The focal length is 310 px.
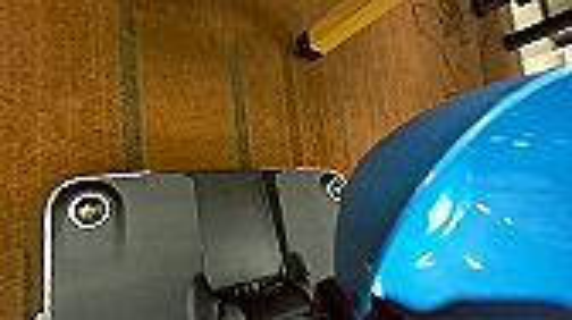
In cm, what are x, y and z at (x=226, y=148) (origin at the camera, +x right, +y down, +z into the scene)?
(-17.9, -3.7, 93.8)

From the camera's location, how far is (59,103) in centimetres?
71.1

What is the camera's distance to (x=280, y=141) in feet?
3.48

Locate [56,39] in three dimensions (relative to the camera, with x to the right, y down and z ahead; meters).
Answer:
(-0.543, -0.287, 0.730)

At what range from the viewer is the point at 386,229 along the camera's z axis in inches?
4.31

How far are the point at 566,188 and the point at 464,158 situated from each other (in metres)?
0.05

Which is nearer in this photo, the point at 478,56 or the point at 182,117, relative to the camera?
the point at 182,117

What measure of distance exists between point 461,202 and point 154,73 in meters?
0.86

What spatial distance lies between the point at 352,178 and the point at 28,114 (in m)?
0.80

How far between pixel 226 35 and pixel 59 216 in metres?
0.74

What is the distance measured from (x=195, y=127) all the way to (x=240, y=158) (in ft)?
0.53

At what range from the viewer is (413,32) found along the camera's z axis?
1644 millimetres

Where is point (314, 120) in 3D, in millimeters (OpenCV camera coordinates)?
(110, -149, 1165)

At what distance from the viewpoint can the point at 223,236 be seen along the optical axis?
613 mm

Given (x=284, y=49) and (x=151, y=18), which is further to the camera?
(x=284, y=49)

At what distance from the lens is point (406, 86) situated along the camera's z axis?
1.54m

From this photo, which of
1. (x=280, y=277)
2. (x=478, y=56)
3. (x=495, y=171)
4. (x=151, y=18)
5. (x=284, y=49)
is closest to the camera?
(x=495, y=171)

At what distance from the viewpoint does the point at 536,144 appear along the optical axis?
152 mm

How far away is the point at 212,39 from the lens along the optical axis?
970 mm

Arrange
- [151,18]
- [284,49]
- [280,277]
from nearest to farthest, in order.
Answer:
[280,277] < [151,18] < [284,49]

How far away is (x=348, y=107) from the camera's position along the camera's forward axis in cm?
128.5

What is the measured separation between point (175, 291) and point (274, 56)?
2.767 feet

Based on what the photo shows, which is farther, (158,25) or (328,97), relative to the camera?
(328,97)
